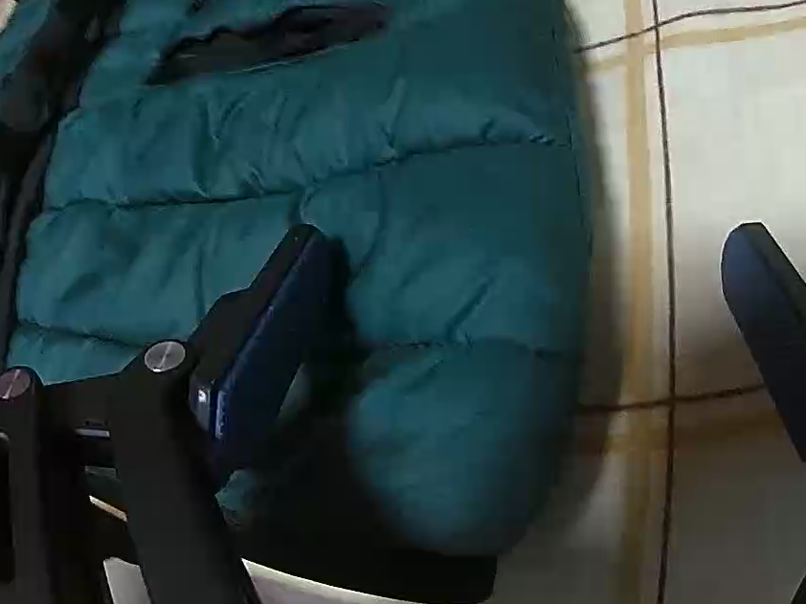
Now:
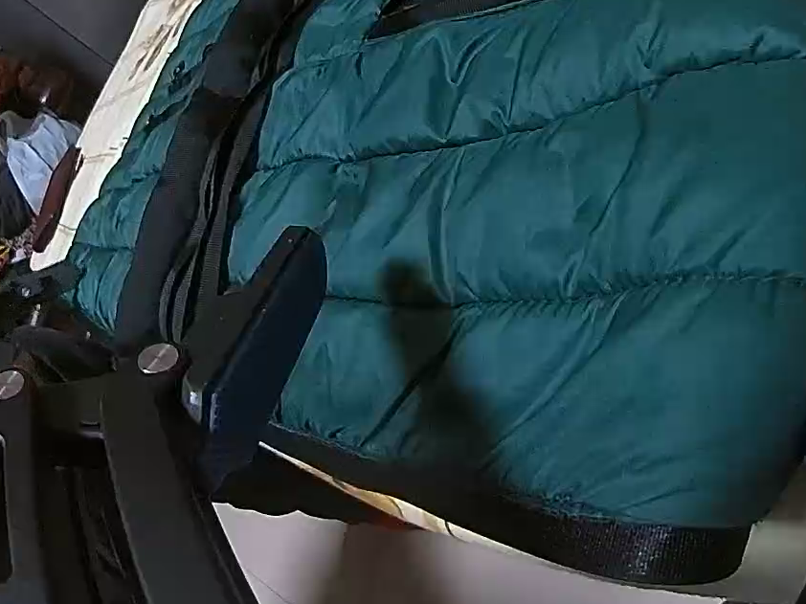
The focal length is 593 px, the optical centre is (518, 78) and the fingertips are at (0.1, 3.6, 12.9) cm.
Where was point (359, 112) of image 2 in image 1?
[133, 160]
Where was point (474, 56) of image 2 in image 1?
[234, 115]
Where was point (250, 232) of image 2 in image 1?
[35, 273]
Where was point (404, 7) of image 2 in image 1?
[181, 56]
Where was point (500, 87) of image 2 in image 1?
[257, 149]
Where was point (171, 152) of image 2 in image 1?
out of view
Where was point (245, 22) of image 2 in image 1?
[40, 54]
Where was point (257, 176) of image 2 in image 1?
[42, 216]
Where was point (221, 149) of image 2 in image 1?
[12, 185]
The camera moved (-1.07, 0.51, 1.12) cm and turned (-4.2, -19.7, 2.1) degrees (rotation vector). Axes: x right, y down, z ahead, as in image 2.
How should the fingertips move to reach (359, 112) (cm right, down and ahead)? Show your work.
Match in image 1: (133, 160)
Lens distortion: too large to triangulate
Depth by eye: about 18.7 cm
Right of the camera = (x - centre x) * depth / focal length = (359 - 518) * 18.7 / 593 = -5.0 cm
Down from the camera = (y - centre y) * depth / focal length = (112 - 78) * 18.7 / 593 = 1.1 cm
From the fingertips = (right, down, depth) - fingertips = (-5.0, 1.1, 18.7) - (0.1, 3.6, 12.9) = (-5.1, -2.5, 5.8) cm
Between the fingers? no
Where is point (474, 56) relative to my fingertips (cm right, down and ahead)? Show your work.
Match in image 1: (234, 115)
Lens distortion: too large to triangulate
Depth by eye: about 16.2 cm
Right of the camera = (x - centre x) * depth / focal length = (474 - 518) * 16.2 / 593 = -1.2 cm
Down from the camera = (y - centre y) * depth / focal length = (56 - 78) * 16.2 / 593 = -0.6 cm
From the fingertips = (right, down, depth) - fingertips = (-1.2, -0.6, 16.2) - (0.1, 3.6, 12.9) = (-1.3, -4.2, 3.3) cm
Between the fingers? no
